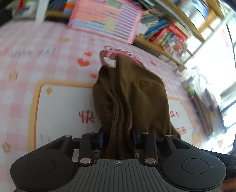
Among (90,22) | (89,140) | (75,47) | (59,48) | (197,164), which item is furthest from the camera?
(90,22)

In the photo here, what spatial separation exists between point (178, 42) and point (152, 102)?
64.1cm

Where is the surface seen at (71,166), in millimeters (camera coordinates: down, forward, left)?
(39, 54, 28)

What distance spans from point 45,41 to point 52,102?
0.22m

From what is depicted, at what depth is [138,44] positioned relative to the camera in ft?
1.82

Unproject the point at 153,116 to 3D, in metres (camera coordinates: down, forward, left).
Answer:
(0.025, 0.179, -0.059)

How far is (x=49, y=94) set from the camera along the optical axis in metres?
0.17

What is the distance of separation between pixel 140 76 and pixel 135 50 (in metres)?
0.34

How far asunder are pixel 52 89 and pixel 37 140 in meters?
0.10

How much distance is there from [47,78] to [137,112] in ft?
0.60

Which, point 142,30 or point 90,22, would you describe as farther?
point 142,30

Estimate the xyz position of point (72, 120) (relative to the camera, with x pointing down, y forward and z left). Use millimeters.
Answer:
(31, 173, 76)

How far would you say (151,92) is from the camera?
0.659ft

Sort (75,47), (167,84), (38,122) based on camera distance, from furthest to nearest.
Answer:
(167,84) > (75,47) > (38,122)

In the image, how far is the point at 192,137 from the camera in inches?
13.00

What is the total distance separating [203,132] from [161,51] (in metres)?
0.54

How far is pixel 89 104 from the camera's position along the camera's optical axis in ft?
0.68

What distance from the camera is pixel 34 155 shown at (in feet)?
0.18

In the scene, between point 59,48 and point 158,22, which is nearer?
point 59,48

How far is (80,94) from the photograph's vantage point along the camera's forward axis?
20.8 centimetres

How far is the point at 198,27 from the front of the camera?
0.42 meters

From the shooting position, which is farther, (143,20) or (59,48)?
(143,20)

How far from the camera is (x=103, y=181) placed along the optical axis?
4.5 cm
